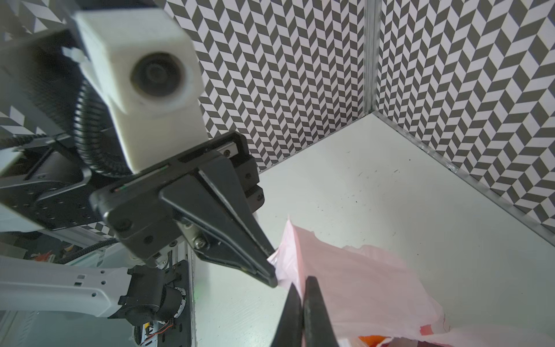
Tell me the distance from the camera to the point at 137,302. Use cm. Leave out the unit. 34.6
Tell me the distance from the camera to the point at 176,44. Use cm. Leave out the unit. 8.0
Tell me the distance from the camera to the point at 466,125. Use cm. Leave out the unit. 43.0
